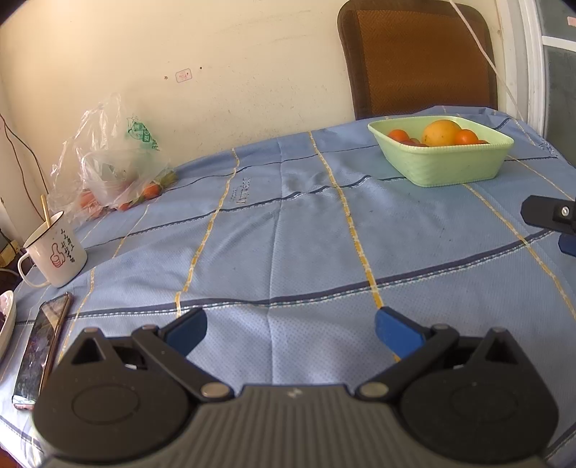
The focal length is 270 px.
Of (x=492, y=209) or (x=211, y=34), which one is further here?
(x=211, y=34)

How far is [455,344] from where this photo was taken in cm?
7.6

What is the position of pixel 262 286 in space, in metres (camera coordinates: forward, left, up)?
(0.211, 0.025, -0.031)

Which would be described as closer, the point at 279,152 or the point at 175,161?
the point at 279,152

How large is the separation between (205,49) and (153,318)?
0.49 metres

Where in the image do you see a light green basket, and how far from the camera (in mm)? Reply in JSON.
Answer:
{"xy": [446, 169], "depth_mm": 254}

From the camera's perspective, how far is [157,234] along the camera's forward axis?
0.32m

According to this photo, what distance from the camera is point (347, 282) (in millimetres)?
196

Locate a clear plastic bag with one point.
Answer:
(108, 169)

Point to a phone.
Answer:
[40,346]

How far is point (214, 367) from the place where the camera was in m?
0.16

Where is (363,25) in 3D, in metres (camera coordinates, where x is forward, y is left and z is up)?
(0.358, -0.127, 0.411)

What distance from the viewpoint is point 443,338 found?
0.08 meters

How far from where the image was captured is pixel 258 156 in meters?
0.50

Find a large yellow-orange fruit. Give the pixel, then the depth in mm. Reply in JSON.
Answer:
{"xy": [442, 131], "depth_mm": 281}

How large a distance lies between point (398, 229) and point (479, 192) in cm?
12.6

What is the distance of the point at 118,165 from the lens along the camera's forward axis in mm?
421

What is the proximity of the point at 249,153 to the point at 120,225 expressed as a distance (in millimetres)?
282

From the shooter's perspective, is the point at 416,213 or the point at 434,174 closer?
the point at 416,213

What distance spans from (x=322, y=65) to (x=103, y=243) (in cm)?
50.8

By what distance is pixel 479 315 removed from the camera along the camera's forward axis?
0.14 m

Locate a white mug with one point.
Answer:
(58, 252)
